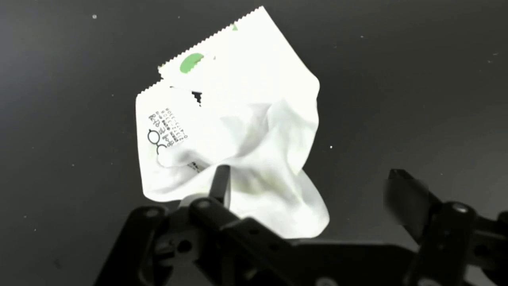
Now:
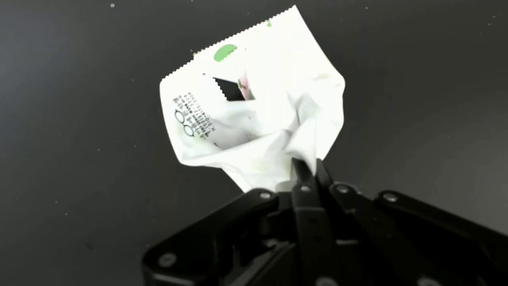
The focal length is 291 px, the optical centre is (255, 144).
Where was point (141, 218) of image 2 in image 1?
[114, 237]
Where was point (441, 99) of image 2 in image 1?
[435, 135]
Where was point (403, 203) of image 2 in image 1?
on the gripper
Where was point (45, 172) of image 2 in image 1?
[15, 185]
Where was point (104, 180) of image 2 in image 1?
[78, 197]
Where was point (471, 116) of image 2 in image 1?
[466, 154]
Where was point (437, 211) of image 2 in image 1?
on the gripper
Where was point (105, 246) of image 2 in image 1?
[75, 264]
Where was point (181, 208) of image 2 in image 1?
hidden
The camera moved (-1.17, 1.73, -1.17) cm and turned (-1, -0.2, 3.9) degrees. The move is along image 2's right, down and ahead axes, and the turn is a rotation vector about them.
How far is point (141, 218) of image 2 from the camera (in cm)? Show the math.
Match in image 1: (114, 237)
Lens distortion: small
Corrected for the turn = (114, 237) rotated by (1, 0.2, -3.9) degrees = (122, 241)
Shift in y = 241 - 218 = 23 px
Pixels from centre = 241 - 144 = 97 px
Depth = (focal length × move down - pixels from centre × move ahead) / shift = (291 × 1.73 - 97 × (-1.17)) / 23 = (503.43 - (-113.49)) / 23 = 616.92 / 23 = 26.8 cm
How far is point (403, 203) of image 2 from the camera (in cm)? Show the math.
Match in image 1: it moves with the camera, so can't triangulate
Depth by eye ≈ 11.6 cm
